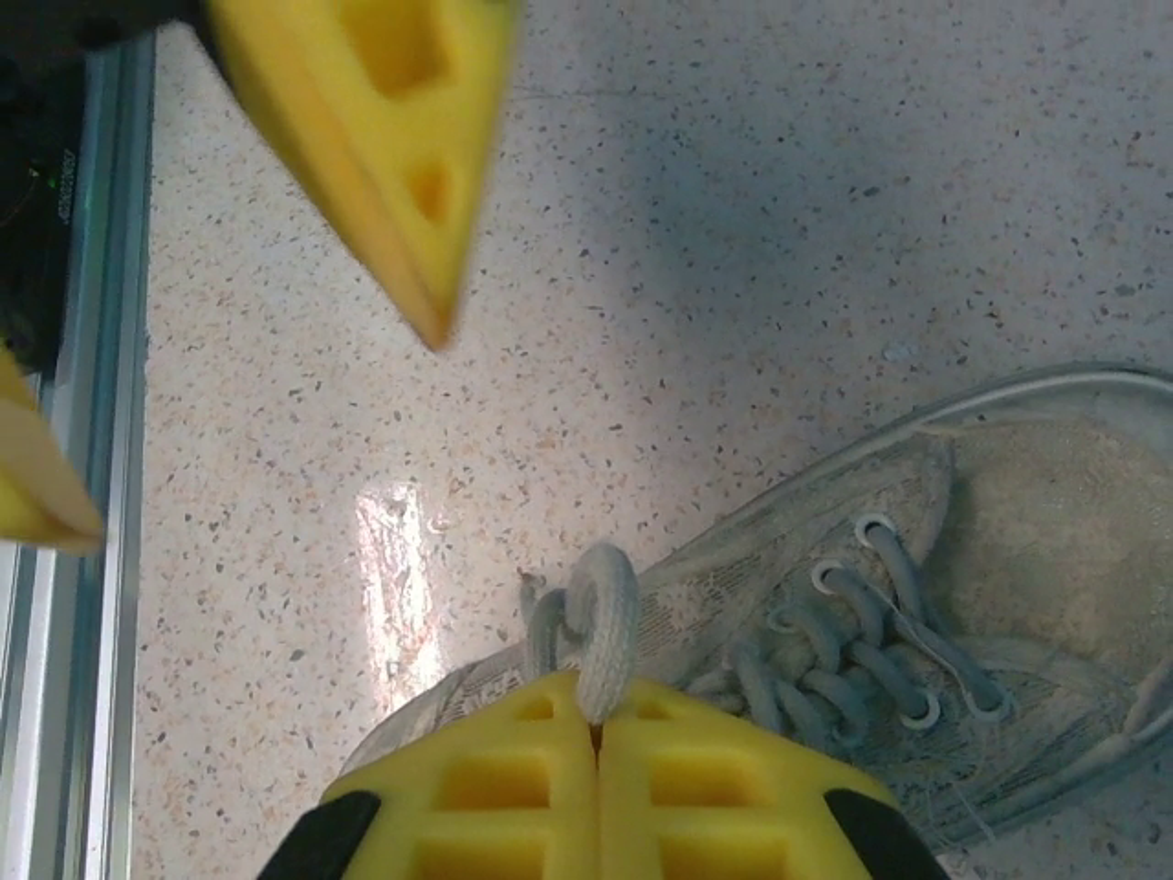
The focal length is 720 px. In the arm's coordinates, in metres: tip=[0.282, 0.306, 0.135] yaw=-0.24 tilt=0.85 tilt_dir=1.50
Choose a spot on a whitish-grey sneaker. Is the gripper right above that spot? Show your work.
Whitish-grey sneaker: pixel (939, 609)
Going straight down, the gripper lands at: (680, 724)
Offset right in the image ≈ 0.066 m
Offset up in the image ≈ 0.025 m
Image right, in the arm's axes = (cos(yaw), sin(yaw)) = (cos(-0.24), sin(-0.24)) = (0.971, -0.238)
Image up, in the arm's axes = (-sin(yaw), cos(yaw)) = (0.238, 0.971)
Move = offset right × image right + offset up × image up = 0.066 × (0.971, -0.238) + 0.025 × (0.238, 0.971) = (0.070, 0.009) m
Target = tip + move = (0.282, 0.306) + (0.070, 0.009) = (0.352, 0.315) m
Distance to move = √(0.070² + 0.009²) = 0.071 m
Lined up (within 0.02 m)? 0.071 ≥ 0.02, so no
